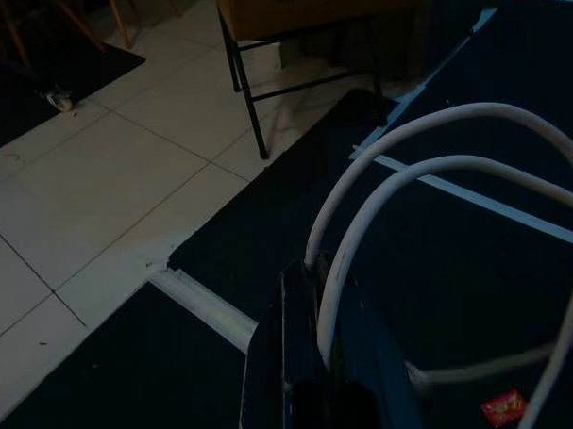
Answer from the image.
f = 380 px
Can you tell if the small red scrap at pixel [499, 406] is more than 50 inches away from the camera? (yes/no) No.
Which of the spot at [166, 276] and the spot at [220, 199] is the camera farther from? spot at [220, 199]
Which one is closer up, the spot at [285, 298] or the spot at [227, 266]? spot at [285, 298]
